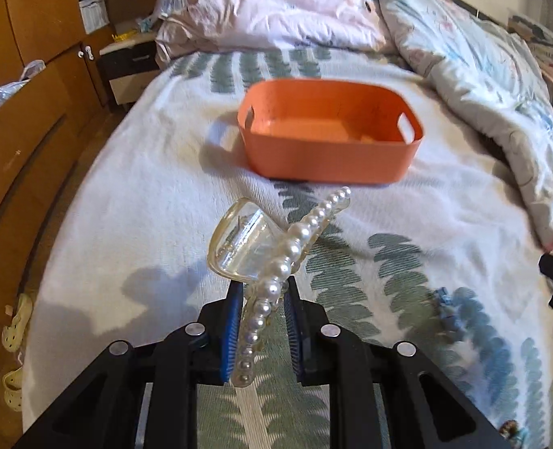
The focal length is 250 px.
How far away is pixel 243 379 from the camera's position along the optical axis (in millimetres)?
99

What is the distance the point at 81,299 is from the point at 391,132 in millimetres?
406

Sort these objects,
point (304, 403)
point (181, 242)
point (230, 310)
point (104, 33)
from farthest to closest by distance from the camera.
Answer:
point (104, 33) → point (181, 242) → point (304, 403) → point (230, 310)

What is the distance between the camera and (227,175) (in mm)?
266

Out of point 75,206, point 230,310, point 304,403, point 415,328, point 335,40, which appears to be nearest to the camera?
point 230,310

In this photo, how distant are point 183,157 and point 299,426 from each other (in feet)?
0.982

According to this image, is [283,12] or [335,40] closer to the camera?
[283,12]

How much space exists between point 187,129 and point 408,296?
328 mm

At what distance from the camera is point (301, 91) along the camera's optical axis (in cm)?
30.4

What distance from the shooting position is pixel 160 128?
0.320 metres

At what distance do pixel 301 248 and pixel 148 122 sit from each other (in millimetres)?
360

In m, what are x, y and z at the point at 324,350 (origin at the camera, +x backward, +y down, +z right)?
(-0.071, 0.040, 0.016)

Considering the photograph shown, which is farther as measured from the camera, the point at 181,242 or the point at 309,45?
the point at 309,45

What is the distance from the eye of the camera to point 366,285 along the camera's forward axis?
0.206 meters

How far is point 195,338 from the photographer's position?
2.75 inches

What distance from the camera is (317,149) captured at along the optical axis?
0.221 m

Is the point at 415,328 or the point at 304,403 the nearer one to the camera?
the point at 304,403

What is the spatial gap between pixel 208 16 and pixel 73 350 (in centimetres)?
74.4

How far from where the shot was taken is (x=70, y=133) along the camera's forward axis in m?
0.709

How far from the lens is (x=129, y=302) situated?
0.584ft

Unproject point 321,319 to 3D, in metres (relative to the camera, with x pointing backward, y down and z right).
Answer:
(-0.084, 0.034, 0.017)

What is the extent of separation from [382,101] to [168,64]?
633 millimetres

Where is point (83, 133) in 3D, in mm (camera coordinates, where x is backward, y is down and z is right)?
(-937, -467, -981)
